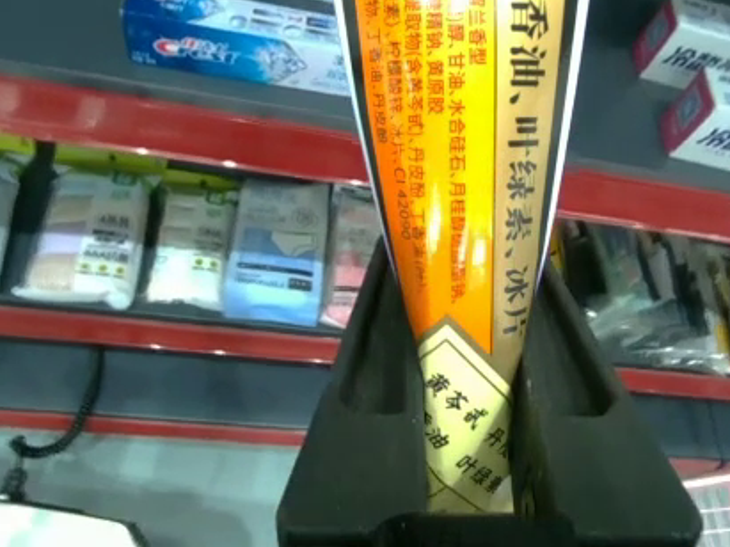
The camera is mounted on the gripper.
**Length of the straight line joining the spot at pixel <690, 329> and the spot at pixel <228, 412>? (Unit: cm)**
About 79.1cm.

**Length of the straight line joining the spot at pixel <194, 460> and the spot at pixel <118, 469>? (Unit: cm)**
About 13.1cm.

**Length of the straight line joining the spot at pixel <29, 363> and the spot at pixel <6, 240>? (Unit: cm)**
About 42.3cm.

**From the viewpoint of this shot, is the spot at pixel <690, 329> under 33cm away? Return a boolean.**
False

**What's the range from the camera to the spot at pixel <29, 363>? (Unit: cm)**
I'd estimate 107.7cm.

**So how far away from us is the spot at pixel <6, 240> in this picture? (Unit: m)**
About 0.737m.

